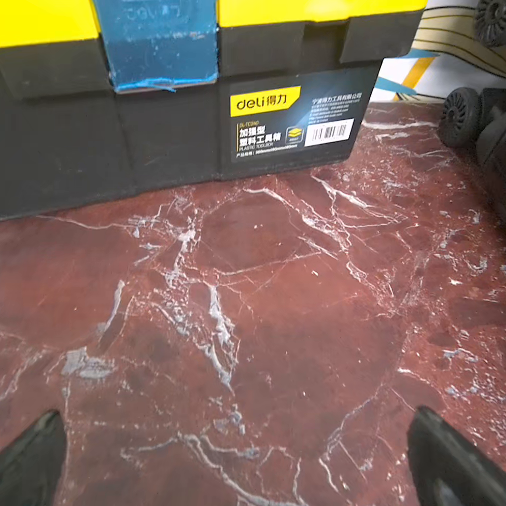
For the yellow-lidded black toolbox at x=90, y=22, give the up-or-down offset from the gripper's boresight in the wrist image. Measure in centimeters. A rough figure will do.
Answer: Up 9 cm.
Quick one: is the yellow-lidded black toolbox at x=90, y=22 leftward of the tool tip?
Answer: Yes.
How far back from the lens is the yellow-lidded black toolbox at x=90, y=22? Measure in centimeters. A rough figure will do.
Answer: 18 cm.
